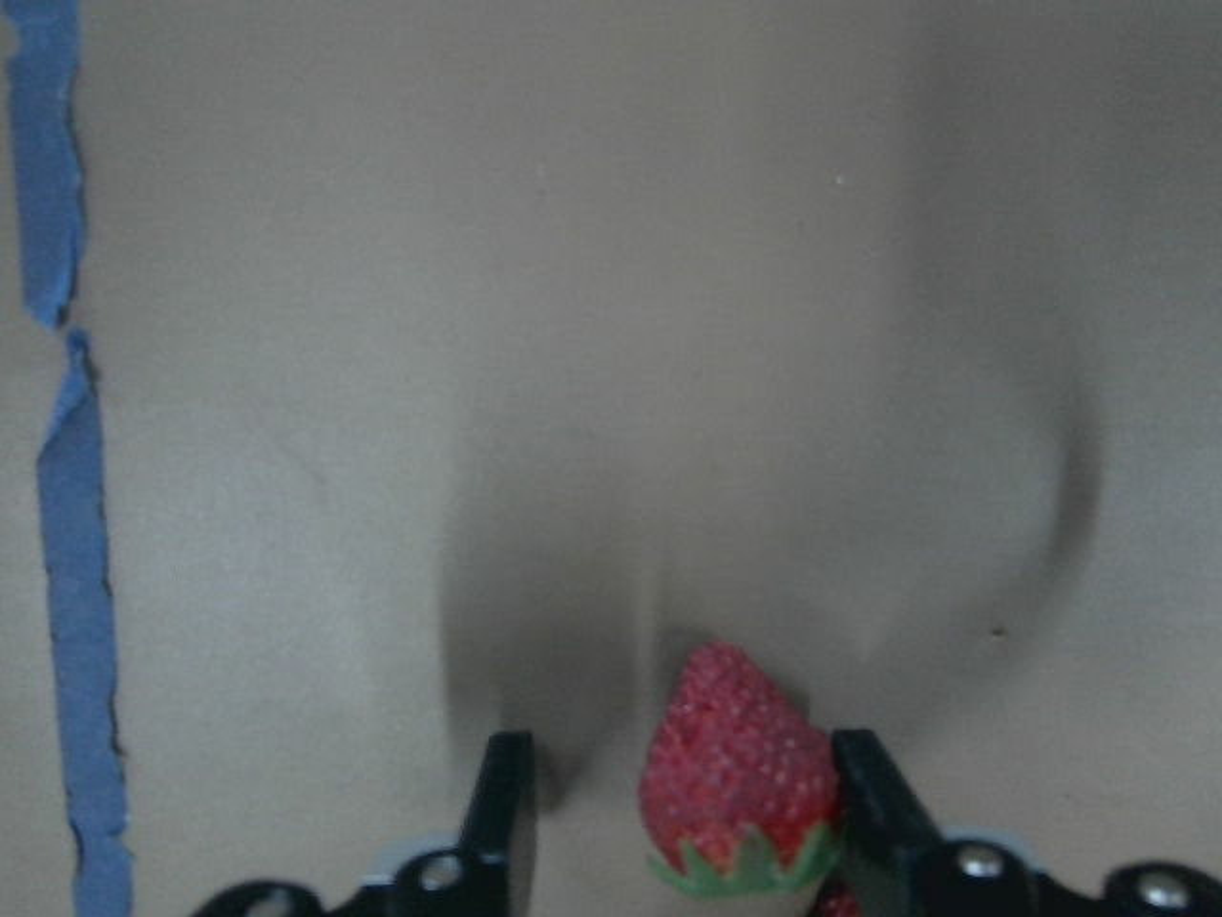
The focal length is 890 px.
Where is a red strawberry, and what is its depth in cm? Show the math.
Location: (739, 812)
Edge pixels: (647, 770), (834, 764)
Apparent size = sqrt((834 - 647)^2 + (770 - 764)^2) = 187 px
True size ≈ 2.9 cm
Depth = focal length * true size / apparent size = 890 * 2.9 / 187 = 13.8 cm
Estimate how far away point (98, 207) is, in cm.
12.8
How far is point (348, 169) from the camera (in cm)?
13.0
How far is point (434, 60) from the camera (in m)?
0.13
